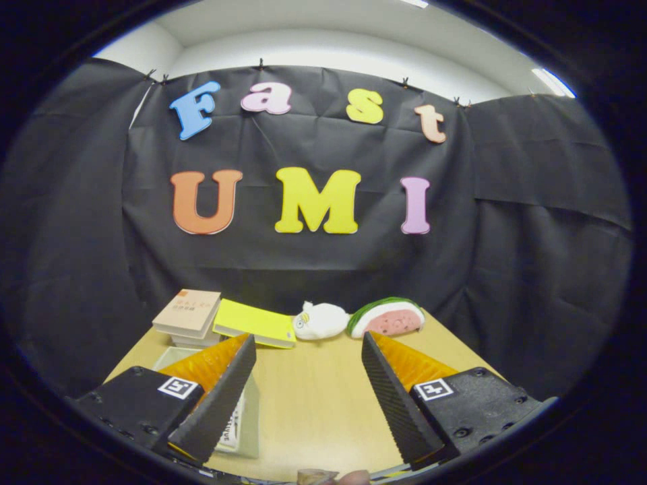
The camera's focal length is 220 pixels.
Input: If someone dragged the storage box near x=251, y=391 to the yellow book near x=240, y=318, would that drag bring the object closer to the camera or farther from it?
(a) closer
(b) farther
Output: b
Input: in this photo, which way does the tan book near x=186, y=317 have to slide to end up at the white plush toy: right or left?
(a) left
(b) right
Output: b
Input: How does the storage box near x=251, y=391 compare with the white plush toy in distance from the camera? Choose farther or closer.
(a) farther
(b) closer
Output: b
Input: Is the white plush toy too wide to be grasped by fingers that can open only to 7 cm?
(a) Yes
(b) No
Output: a
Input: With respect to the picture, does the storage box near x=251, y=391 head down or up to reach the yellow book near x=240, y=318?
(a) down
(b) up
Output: b
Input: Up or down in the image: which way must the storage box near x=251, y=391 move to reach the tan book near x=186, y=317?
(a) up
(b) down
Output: a
